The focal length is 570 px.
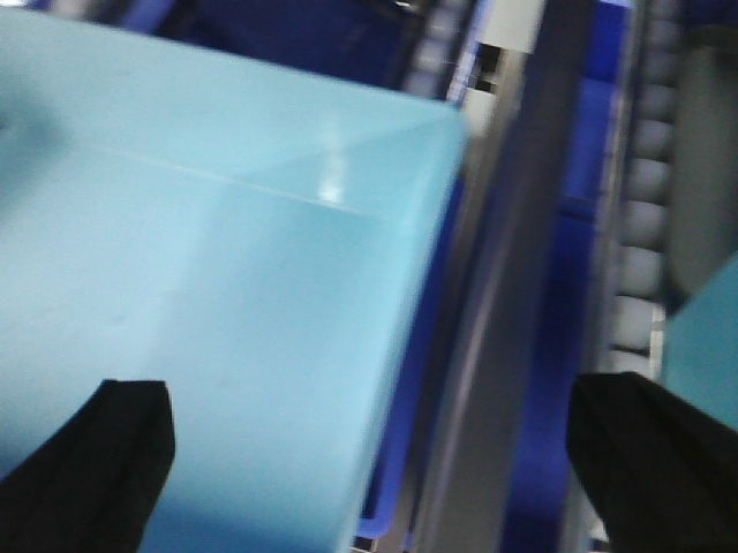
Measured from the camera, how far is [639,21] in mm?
452

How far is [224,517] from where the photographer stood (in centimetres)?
27.8

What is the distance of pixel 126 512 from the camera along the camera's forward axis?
9.1 cm

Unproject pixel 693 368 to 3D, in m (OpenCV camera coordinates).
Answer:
(0.165, 0.056, 0.292)

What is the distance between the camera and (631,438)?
0.09m

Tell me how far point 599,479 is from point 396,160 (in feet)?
0.76

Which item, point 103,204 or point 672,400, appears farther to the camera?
point 103,204

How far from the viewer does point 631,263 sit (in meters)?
0.36

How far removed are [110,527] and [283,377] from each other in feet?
0.74

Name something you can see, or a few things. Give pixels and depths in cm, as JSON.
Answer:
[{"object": "bin", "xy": [208, 252], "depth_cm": 33.7}]

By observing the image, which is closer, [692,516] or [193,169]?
[692,516]

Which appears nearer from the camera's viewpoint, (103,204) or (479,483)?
(479,483)

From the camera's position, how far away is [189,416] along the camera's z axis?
298 mm

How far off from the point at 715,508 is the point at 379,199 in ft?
0.90

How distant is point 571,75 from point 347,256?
210 mm

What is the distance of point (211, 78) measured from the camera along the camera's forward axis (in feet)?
0.96

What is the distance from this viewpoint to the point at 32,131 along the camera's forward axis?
1.233 feet

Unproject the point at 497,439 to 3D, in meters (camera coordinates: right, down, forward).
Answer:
(0.065, 0.092, 0.290)
